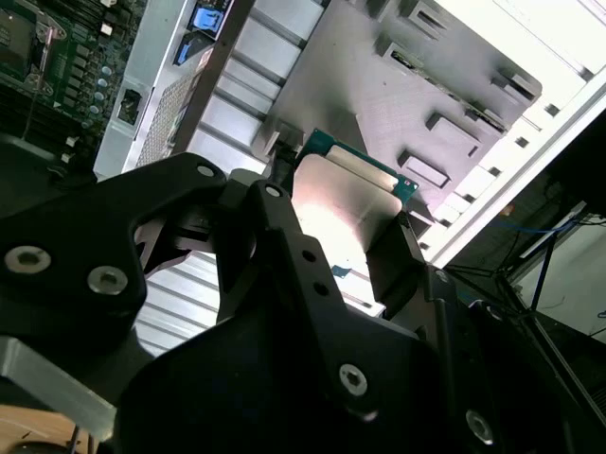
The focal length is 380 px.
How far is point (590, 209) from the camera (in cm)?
108.5
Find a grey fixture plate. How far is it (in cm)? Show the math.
Pixel: (350, 92)
Opposite edges: (301, 55), (483, 155)
Size in pixels = √((483 - 301)² + (155 - 55)²) = 208 px
Physical size ≈ 21.3 cm
Distance from the camera = focal length · physical size / size in pixels = 380 · 21.3 / 208 = 38.9 cm
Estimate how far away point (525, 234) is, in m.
1.424
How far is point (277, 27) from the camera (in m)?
0.336
